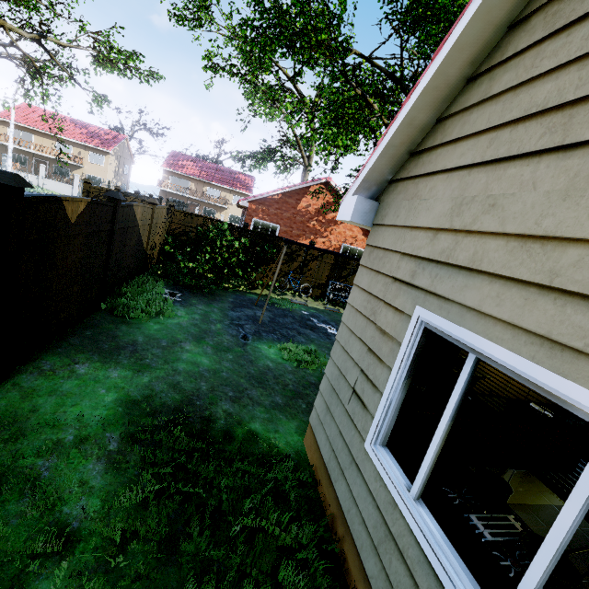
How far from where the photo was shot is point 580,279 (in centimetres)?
140

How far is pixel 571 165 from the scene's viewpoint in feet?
5.14

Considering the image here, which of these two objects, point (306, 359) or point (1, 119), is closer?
point (306, 359)

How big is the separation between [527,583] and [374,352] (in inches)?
69.8

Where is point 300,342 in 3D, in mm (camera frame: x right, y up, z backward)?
(161, -1297, -7906)

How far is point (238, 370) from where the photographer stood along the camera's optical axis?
5.52 metres

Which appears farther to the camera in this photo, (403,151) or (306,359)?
(306,359)

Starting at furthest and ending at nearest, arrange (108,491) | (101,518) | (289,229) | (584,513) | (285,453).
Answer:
(289,229), (285,453), (108,491), (101,518), (584,513)

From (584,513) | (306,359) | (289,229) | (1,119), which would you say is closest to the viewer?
(584,513)

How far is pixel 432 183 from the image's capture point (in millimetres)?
2652

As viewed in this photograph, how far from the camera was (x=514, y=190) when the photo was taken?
6.04 ft

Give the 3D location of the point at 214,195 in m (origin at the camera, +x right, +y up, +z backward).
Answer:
(-12.38, 15.38, -45.78)

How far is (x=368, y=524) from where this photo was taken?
96.5 inches

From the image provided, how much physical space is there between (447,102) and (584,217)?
1818 mm

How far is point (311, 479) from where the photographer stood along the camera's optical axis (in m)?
3.48

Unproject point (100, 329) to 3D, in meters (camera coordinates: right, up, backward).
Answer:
(-3.63, -0.65, -5.52)

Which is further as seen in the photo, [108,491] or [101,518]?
[108,491]

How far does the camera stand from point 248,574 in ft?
8.02

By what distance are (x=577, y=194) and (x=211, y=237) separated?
9.60 metres

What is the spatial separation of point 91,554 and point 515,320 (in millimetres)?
3423

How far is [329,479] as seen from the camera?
3260mm

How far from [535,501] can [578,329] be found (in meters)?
3.83

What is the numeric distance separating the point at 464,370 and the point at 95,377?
4506 mm
